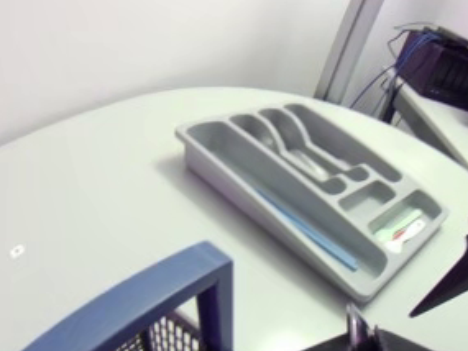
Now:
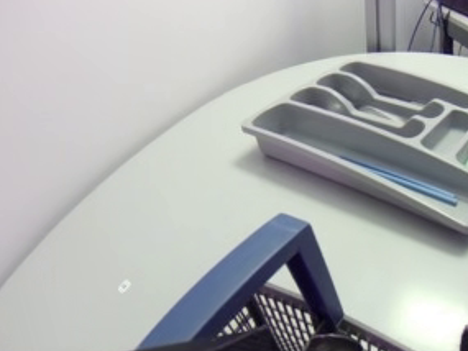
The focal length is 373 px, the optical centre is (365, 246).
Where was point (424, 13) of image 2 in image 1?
[378, 78]
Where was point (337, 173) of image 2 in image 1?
[250, 207]
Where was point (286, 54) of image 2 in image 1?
[238, 73]
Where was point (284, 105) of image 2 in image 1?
[221, 124]
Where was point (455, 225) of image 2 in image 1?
[350, 291]
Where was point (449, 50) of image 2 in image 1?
[388, 118]
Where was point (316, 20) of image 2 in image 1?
[278, 50]
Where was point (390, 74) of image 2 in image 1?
[328, 127]
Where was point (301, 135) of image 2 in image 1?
[227, 158]
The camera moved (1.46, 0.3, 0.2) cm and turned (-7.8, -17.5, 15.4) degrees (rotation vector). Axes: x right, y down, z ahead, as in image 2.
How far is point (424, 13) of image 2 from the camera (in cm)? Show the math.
Match in image 1: (378, 78)
Lens distortion: too large to triangulate
Estimated depth ≈ 122.3 cm
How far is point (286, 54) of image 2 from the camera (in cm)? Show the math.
Match in image 1: (238, 73)
Lens distortion: too large to triangulate
Estimated depth ≈ 87.6 cm
